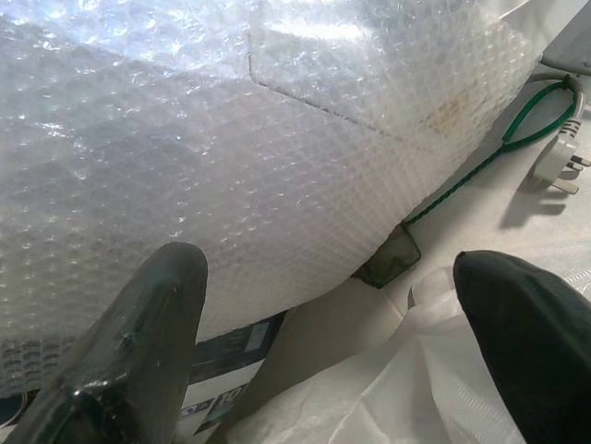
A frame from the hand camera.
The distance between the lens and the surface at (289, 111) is 17.3 centimeters.
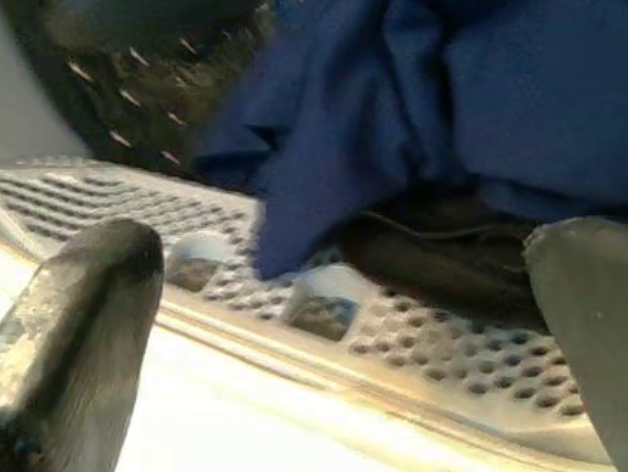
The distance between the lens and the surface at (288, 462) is 17.5 centimeters.
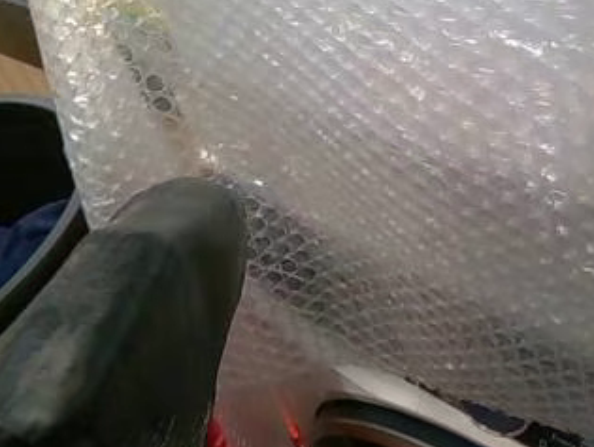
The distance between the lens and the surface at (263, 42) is 25.0 centimeters.
